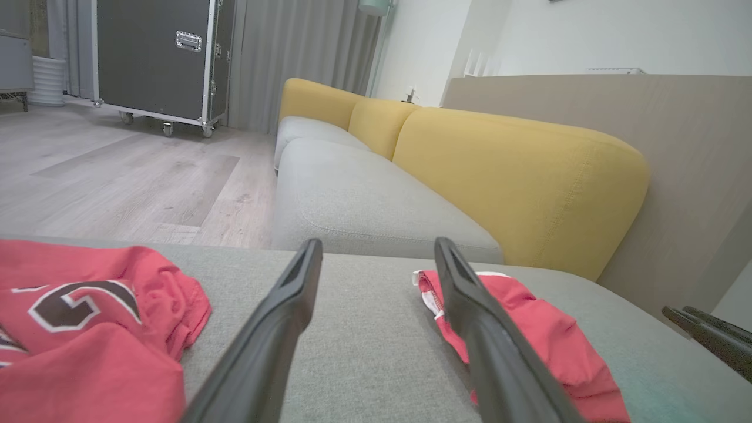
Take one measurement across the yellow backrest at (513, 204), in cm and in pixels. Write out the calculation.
True size ≈ 42.3 cm
Edge pixels: (504, 255), (530, 120)
Size in pixels = √((530 - 504)² + (255 - 120)²) = 137 px
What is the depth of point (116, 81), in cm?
188.2
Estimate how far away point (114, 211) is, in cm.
103.1
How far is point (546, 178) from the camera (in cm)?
73.9
